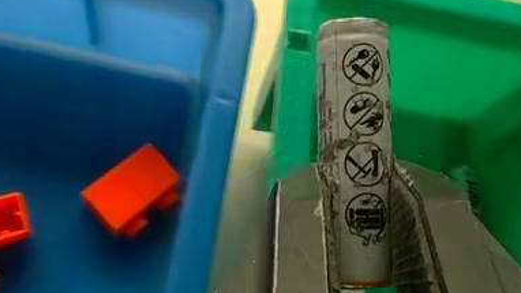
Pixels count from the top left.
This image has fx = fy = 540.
1. Looking at this photo, what's the depth of the small deep green plastic bin?
Approximately 22.6 centimeters.
2. the slim silver-grey battery, width
Approximately 1.3 centimeters.
3. Can you estimate how long the slim silver-grey battery is?
Approximately 4.9 centimeters.
4. Depth to the slim silver-grey battery, please.
Approximately 9.6 centimeters.
